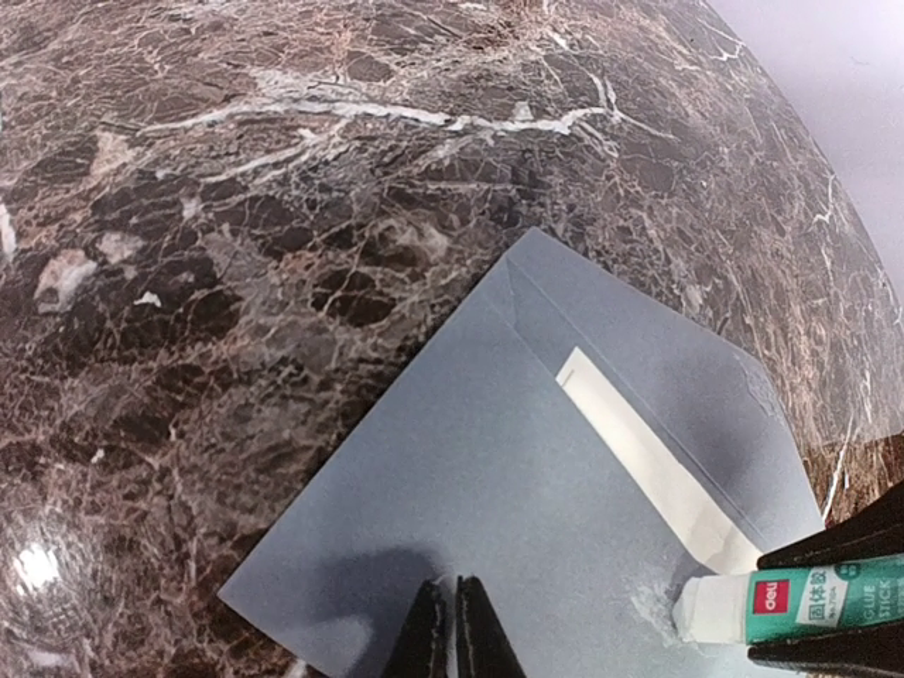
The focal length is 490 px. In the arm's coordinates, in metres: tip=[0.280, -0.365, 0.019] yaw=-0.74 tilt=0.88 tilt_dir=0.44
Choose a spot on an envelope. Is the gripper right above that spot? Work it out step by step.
Envelope: at (579, 451)
Spot straight below the gripper: (439, 594)
Gap right in the image ≈ 0.040 m
Gap up in the image ≈ 0.034 m
Image right, in the arm's axes = (cos(yaw), sin(yaw)) = (cos(-0.74), sin(-0.74)) = (0.738, -0.674)
Image up, in the arm's axes = (-sin(yaw), cos(yaw)) = (0.674, 0.738)
Move = gap right · image right + gap up · image up = 0.040 · (0.738, -0.674) + 0.034 · (0.674, 0.738) = (0.052, -0.002) m
Goal = tip + move = (0.280, -0.365) + (0.052, -0.002) = (0.332, -0.367) m
Distance to move = √(0.052² + (-0.002)²) = 0.052 m
Lined up (within 0.02 m)? 0.052 ≥ 0.02, so no
